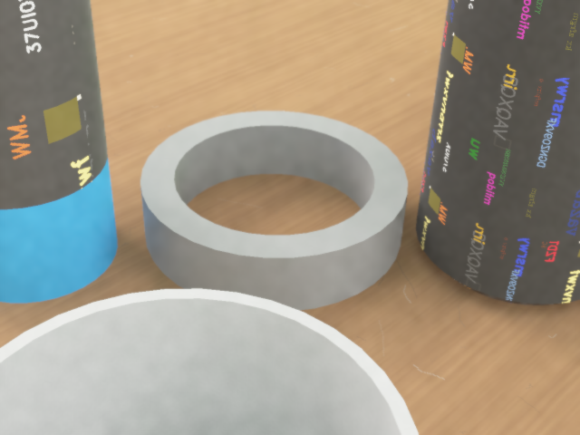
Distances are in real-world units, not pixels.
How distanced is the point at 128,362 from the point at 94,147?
0.122 m

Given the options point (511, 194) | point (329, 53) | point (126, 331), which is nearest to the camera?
point (126, 331)

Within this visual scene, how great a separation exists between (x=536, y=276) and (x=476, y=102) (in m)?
0.065

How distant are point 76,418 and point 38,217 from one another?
0.115 metres

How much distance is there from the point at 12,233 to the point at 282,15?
0.277 metres

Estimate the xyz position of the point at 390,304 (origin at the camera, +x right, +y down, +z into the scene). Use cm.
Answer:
(3.6, 3.1, 30.0)

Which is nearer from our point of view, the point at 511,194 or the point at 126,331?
the point at 126,331

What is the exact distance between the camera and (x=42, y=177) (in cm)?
26.9

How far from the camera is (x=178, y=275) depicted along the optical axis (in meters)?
0.301

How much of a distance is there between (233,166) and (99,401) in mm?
191

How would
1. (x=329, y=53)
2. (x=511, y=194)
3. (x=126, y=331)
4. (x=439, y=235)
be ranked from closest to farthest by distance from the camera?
(x=126, y=331) → (x=511, y=194) → (x=439, y=235) → (x=329, y=53)

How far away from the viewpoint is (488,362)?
0.911 ft

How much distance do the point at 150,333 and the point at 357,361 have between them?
0.045 m

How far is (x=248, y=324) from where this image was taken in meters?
0.174

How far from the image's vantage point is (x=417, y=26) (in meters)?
0.500

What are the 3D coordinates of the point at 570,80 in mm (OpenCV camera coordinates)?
(81, -40, 244)

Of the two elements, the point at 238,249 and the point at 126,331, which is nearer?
the point at 126,331

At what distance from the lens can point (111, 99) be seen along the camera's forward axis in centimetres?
41.7

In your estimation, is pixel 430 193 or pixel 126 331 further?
pixel 430 193

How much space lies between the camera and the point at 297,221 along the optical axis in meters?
0.338

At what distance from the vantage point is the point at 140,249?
0.321 metres

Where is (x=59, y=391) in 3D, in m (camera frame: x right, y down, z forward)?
(-0.047, 0.035, 0.171)

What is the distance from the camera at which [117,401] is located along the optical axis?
0.181 meters
